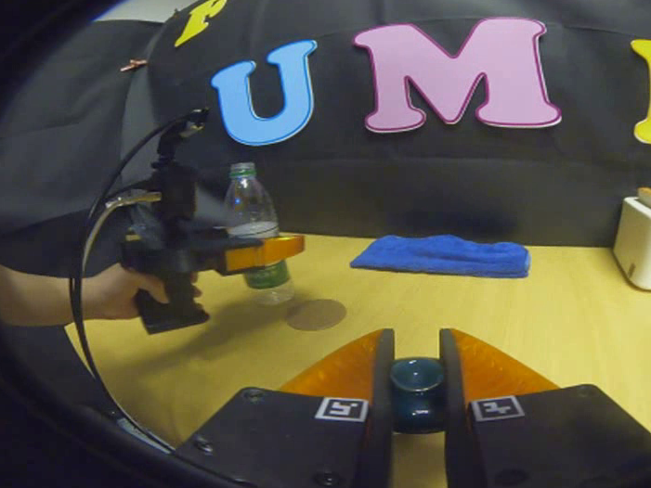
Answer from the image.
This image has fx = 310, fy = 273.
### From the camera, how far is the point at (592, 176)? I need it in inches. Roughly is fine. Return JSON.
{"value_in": 15}

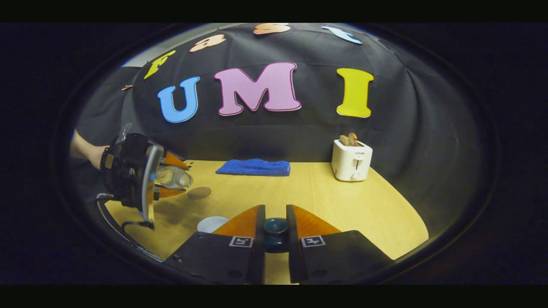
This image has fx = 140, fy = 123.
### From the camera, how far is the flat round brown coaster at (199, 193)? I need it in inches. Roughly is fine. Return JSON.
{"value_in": 19}

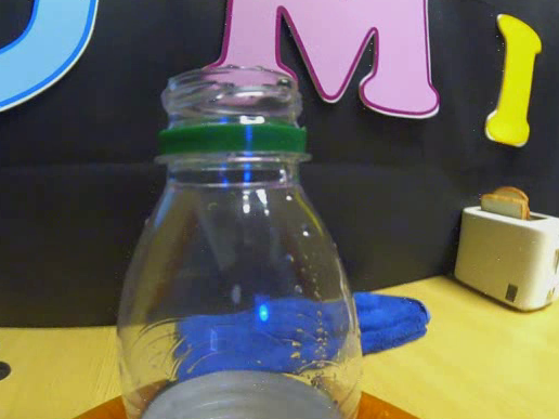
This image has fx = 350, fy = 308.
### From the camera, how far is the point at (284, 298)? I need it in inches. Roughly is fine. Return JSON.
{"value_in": 3}

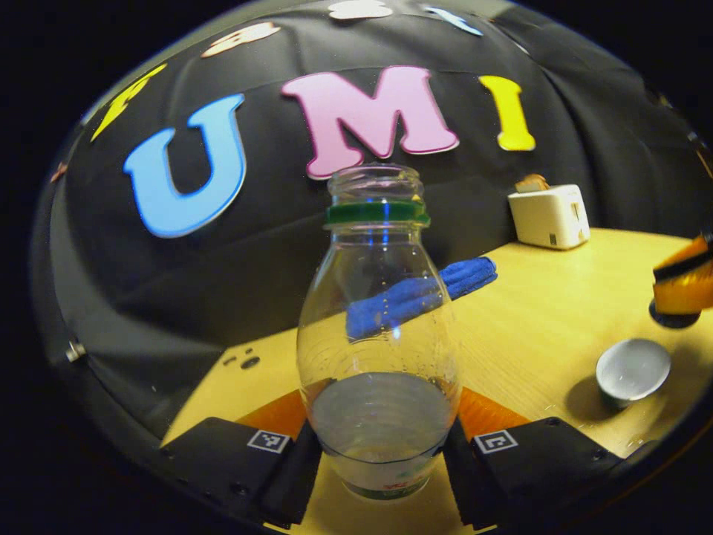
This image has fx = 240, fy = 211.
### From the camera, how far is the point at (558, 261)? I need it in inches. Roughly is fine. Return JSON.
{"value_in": 15}

